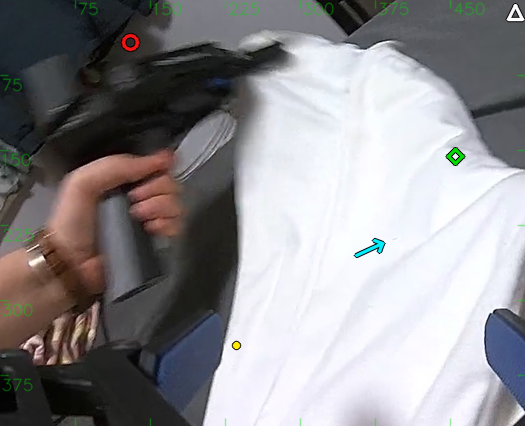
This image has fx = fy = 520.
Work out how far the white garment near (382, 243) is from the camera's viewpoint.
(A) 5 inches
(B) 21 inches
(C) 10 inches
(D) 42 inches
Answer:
(C) 10 inches
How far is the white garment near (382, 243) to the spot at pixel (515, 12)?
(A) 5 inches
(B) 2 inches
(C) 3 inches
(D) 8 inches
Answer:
(D) 8 inches
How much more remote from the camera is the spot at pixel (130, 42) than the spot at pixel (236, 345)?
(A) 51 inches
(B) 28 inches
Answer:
(A) 51 inches
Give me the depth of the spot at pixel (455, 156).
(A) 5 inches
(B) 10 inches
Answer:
(B) 10 inches
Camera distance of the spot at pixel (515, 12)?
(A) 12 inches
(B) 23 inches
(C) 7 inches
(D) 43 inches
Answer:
(A) 12 inches
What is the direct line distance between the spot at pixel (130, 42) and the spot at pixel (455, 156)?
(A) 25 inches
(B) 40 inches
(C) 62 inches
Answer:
(C) 62 inches
